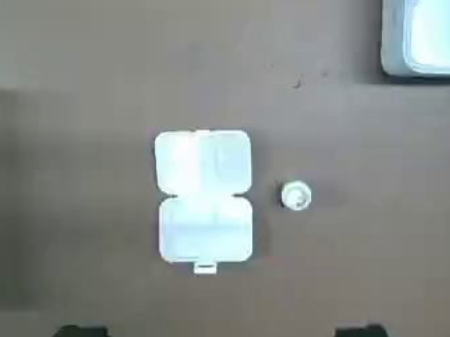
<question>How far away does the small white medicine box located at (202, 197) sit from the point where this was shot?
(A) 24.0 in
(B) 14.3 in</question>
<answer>(A)</answer>
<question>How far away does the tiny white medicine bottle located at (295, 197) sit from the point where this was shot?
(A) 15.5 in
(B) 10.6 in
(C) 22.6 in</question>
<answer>(C)</answer>
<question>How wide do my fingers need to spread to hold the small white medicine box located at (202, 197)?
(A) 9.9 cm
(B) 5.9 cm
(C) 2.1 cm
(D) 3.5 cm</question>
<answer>(A)</answer>
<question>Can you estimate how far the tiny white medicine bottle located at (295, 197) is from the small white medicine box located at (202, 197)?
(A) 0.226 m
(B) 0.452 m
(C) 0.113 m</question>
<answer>(C)</answer>
